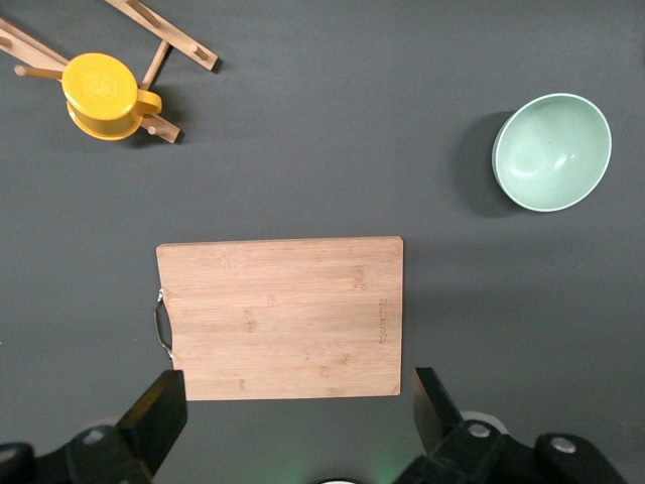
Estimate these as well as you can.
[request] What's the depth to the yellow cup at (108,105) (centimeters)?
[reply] It's 39.1 cm away.
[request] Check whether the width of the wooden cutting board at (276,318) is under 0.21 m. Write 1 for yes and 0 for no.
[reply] 0
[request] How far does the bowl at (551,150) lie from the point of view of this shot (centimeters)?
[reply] Estimated at 49.2 cm.
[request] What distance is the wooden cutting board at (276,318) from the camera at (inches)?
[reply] 21.5 in.
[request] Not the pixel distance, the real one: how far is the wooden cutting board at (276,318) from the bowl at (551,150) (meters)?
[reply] Best guess: 0.422 m.
